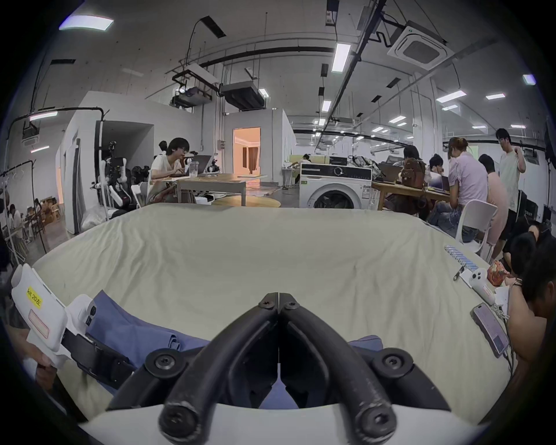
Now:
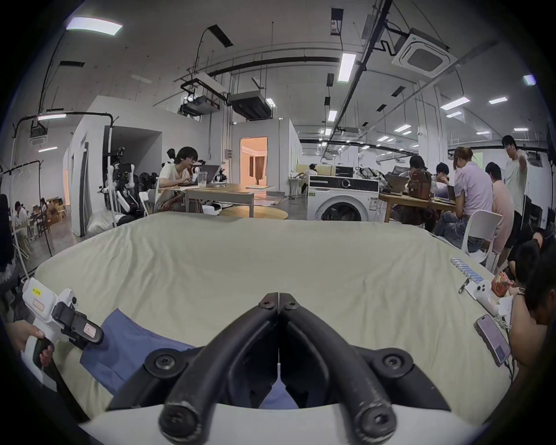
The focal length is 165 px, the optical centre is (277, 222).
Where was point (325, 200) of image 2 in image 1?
[318, 188]
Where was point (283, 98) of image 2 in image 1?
[276, 88]
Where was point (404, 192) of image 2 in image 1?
[397, 181]
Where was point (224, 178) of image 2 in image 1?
[217, 169]
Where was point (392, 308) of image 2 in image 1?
[384, 294]
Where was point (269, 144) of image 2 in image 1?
[262, 134]
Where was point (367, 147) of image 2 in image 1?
[362, 137]
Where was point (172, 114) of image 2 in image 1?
[164, 106]
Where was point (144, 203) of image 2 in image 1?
[136, 196]
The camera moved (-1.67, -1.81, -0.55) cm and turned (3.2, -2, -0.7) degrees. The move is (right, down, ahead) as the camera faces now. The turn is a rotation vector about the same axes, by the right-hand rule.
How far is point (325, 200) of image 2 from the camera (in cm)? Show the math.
In image 1: (318, 188)
Lens distortion: small
Corrected for the turn = (318, 188) rotated by (-3.2, 2, 0.7) degrees = (324, 198)
Shift in y = 198 - 200 = -2 px, too small to triangulate
Depth ≈ 126.4 cm
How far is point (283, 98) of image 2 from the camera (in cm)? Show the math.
In image 1: (276, 88)
Lens distortion: too large to triangulate
Depth ≈ 655.4 cm
